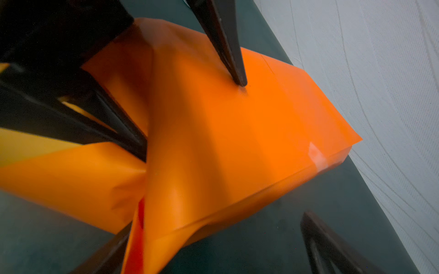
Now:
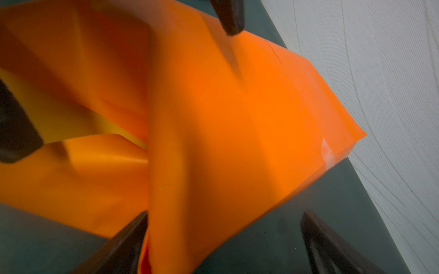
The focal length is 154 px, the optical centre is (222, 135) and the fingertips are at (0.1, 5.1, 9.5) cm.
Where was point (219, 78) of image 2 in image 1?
[217, 91]
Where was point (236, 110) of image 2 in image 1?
[233, 119]
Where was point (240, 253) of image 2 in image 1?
[240, 251]
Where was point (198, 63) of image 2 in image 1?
[199, 80]
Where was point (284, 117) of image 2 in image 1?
[279, 123]
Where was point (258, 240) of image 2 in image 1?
[259, 240]
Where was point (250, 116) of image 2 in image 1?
[246, 123]
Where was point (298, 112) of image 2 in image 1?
[292, 119]
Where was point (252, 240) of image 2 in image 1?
[253, 239]
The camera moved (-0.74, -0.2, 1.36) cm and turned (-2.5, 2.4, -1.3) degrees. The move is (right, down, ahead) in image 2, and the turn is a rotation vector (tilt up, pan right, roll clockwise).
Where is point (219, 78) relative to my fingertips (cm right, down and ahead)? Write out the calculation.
Same point in image 1: (217, 91)
Lens distortion: small, but non-square pixels can throw off triangulation
Estimated depth ≈ 10.7 cm
Right of the camera ≈ -0.2 cm
Down from the camera ≈ -3.7 cm
From the fingertips = (right, down, depth) - fingertips = (-0.2, -3.7, 10.7) - (0.1, 5.1, 9.5) = (-0.3, -8.8, 1.2) cm
Between the fingers? no
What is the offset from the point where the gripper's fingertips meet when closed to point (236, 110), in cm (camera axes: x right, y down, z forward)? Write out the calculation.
Same point in image 1: (233, 119)
Lens distortion: small
With the camera's turn undone = (233, 119) rotated by (2.5, -2.4, 1.3) degrees = (227, 112)
Disparity in x = 227 - 236 = -9 px, too small to triangulate
Estimated depth ≈ 10.7 cm
Right of the camera = (x - centre x) × depth / focal length = (236 - 222) × 10.7 / 154 = 1.0 cm
Down from the camera = (y - centre y) × depth / focal length = (110 - 135) × 10.7 / 154 = -1.7 cm
From the fingertips = (right, down, depth) - fingertips = (1.0, -1.7, 10.7) - (0.1, 5.1, 9.5) = (0.9, -6.8, 1.2) cm
Between the fingers? no
